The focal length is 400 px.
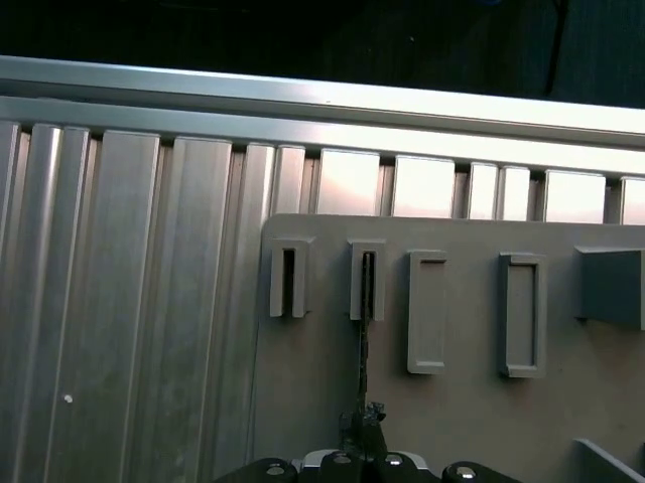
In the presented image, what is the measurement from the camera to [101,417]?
0.207 m

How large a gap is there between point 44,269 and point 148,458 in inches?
4.47

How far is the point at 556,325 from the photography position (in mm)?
199

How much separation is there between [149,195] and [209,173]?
33 mm

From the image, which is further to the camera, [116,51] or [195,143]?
[116,51]

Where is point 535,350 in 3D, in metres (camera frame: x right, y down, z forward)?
(0.102, 0.049, 0.188)

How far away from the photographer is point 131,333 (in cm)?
20.7

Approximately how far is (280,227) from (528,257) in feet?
0.397

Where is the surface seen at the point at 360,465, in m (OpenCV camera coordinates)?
(0.012, 0.064, 0.116)

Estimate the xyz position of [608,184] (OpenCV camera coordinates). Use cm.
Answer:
(15.2, -3.3, 21.0)

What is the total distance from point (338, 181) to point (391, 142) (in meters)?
0.035

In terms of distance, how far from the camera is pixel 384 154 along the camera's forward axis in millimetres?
209

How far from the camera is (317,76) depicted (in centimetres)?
100.5

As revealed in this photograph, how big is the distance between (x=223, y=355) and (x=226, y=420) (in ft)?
0.110

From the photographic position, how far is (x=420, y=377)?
19.0 cm

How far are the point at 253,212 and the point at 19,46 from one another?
1.219 m

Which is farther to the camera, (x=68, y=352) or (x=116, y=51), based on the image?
(x=116, y=51)

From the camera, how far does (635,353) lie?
19.9 cm

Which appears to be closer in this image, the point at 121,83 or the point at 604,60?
the point at 121,83

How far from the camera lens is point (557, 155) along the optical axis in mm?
208

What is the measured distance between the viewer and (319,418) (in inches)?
7.87
